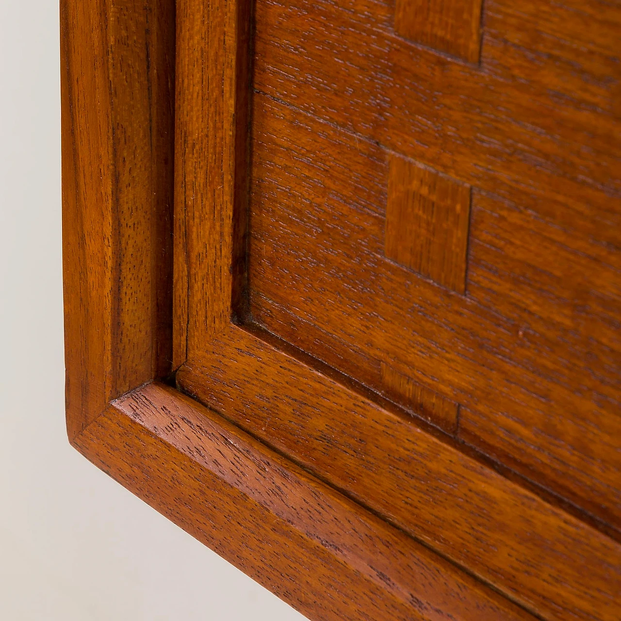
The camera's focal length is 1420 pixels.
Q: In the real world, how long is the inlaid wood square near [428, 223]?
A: ~1.1 in
